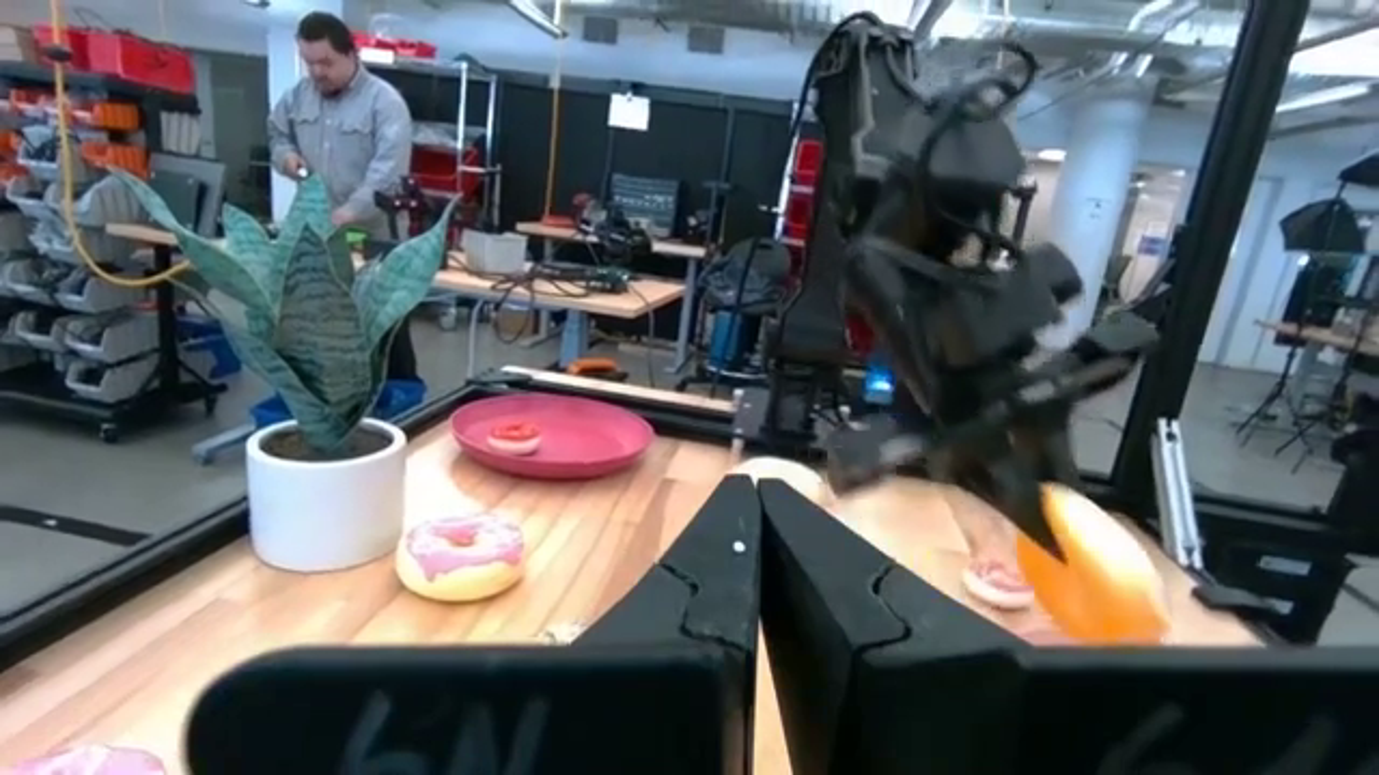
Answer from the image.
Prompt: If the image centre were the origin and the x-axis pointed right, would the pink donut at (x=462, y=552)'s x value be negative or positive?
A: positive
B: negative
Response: B

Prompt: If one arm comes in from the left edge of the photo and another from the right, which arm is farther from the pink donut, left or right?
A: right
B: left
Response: A

